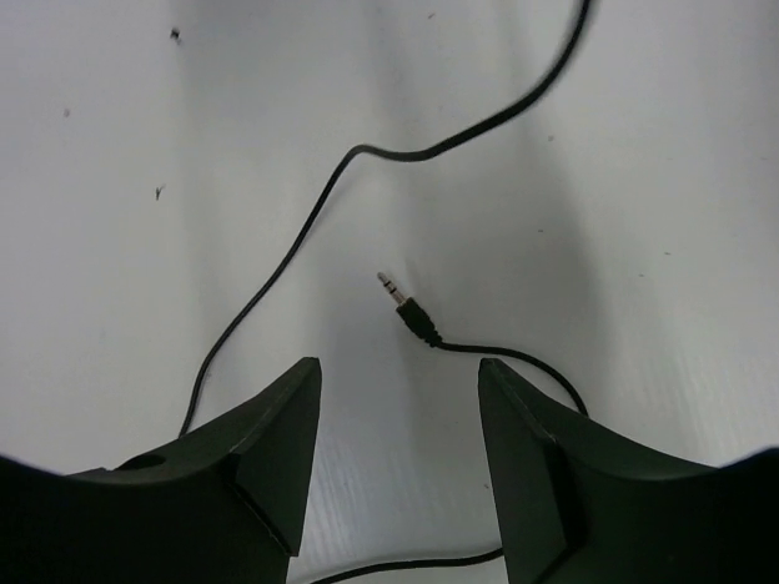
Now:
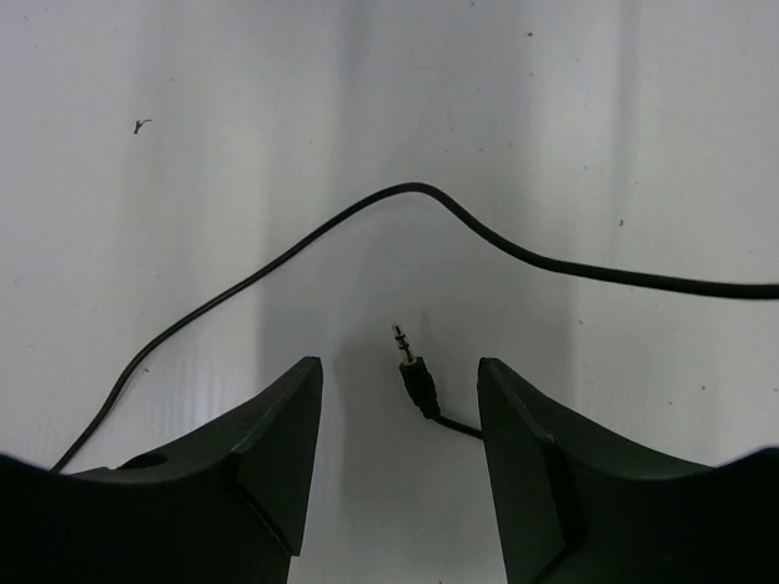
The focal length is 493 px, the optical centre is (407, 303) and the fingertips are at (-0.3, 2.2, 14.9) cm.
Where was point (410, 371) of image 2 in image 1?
[404, 310]
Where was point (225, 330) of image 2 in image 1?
[264, 324]
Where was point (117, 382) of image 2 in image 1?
[194, 391]
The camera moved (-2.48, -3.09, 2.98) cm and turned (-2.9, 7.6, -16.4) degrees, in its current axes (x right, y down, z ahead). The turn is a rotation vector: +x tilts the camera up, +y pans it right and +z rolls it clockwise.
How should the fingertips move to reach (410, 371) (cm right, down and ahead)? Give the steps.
Same point in image 1: (404, 310)
Lens distortion: small
With the camera's turn undone = (404, 310) rotated by (2.9, -7.6, 16.4) degrees = (341, 275)
Shift in y = 275 - 371 = -96 px
Pixels from centre = 275 - 303 = -28 px
Depth = (focal length * move down - pixels from centre * move ahead) / shift = (493 * (-3.09) - (-28) * 2.98) / (-96) = (-1523.37 - (-83.44)) / (-96) = -1439.93 / (-96) = 15.0 cm
Right of the camera = (x - centre x) * depth / focal length = (410 - 407) * 15.0 / 493 = 0.1 cm
Down from the camera = (y - centre y) * depth / focal length = (371 - 303) * 15.0 / 493 = 2.1 cm
From the fingertips = (right, down, depth) - fingertips = (0.1, 2.1, 15.0) - (-0.3, 2.2, 14.9) = (0.4, -0.1, 0.1) cm
Would the fingertips close on that exact spot? yes
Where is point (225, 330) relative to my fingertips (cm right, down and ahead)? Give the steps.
Same point in image 1: (264, 324)
Lens distortion: small
With the camera's turn undone = (264, 324) rotated by (2.9, -7.6, 16.4) degrees = (194, 247)
Shift in y = 247 - 330 = -83 px
Pixels from centre = 247 - 303 = -56 px
Depth = (focal length * move down - pixels from centre * move ahead) / shift = (493 * (-3.09) - (-56) * 2.98) / (-83) = (-1523.37 - (-166.88)) / (-83) = -1356.49 / (-83) = 16.3 cm
Right of the camera = (x - centre x) * depth / focal length = (225 - 407) * 16.3 / 493 = -6.0 cm
Down from the camera = (y - centre y) * depth / focal length = (330 - 303) * 16.3 / 493 = 0.9 cm
From the fingertips = (right, down, depth) - fingertips = (-6.0, 0.9, 16.3) - (-0.3, 2.2, 14.9) = (-5.7, -1.3, 1.4) cm
Would the fingertips close on that exact spot? no
